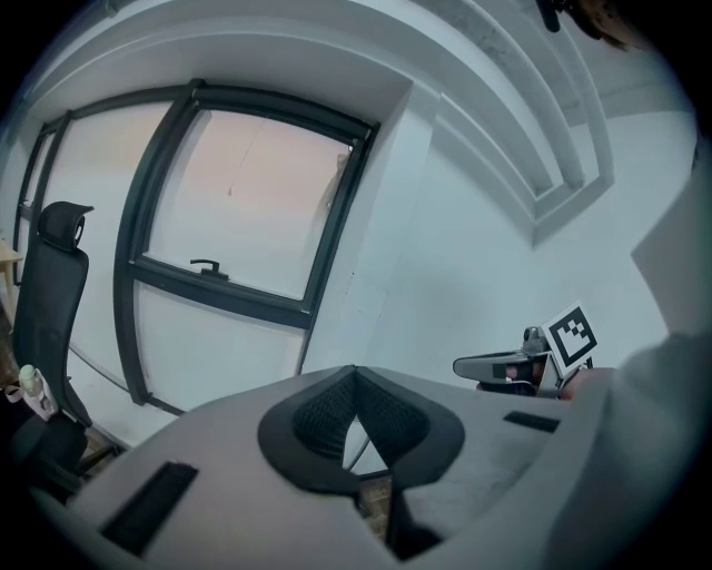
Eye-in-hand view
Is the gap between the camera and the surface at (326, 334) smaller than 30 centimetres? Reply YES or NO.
NO
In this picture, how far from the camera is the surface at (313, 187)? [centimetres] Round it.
62 centimetres.
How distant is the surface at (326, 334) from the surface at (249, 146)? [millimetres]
The distance is about 795 millimetres.
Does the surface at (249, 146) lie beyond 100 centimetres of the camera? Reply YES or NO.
NO
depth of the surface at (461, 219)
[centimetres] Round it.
51 centimetres.
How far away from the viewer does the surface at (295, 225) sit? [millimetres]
The camera is 632 millimetres from the surface at (295, 225).
